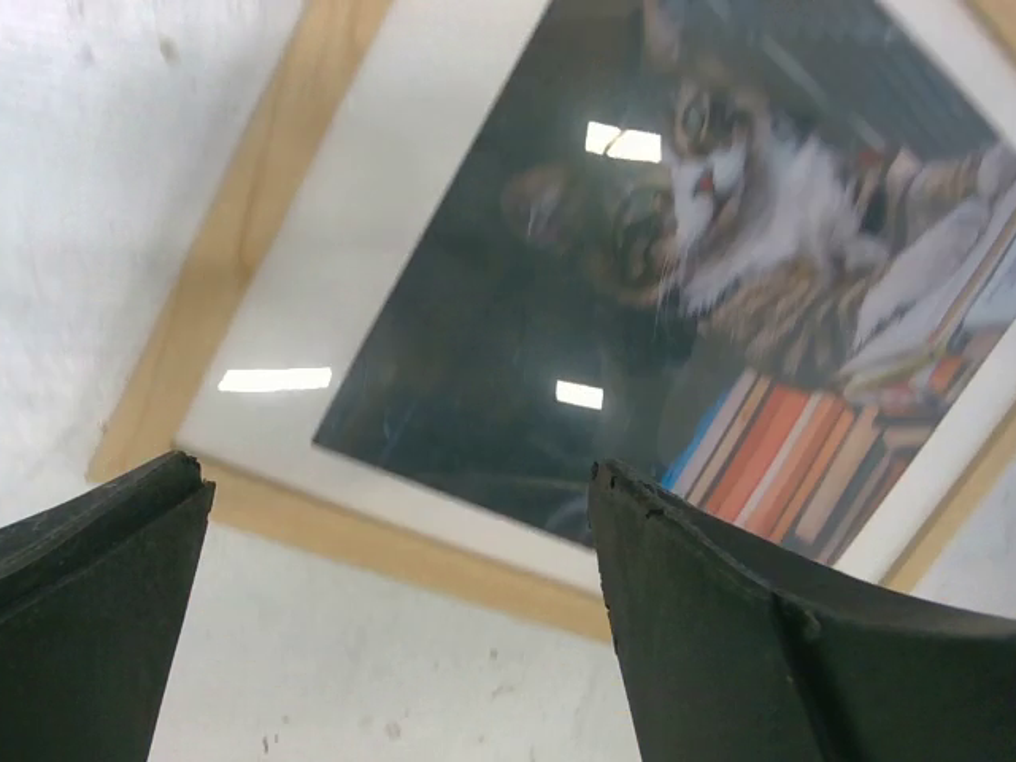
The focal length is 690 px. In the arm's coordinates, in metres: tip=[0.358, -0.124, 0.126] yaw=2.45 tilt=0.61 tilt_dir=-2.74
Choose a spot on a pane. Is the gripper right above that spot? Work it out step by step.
Pane: pixel (745, 238)
Spot straight below the gripper: (307, 326)
Offset right in the picture ≈ 0.189 m
Offset up in the picture ≈ 0.027 m
Picture right, in the arm's axes = (cos(yaw), sin(yaw)) = (cos(2.45), sin(2.45)) = (-0.770, 0.638)
Picture up, in the arm's axes = (-sin(yaw), cos(yaw)) = (-0.638, -0.770)
Move = offset right × picture right + offset up × picture up = 0.189 × (-0.770, 0.638) + 0.027 × (-0.638, -0.770) = (-0.163, 0.100) m
Goal = tip + move = (0.358, -0.124) + (-0.163, 0.100) = (0.195, -0.024) m
Distance to move = √((-0.163)² + 0.100²) = 0.191 m
Lined up (within 0.02 m)? 0.191 ≥ 0.02, so no
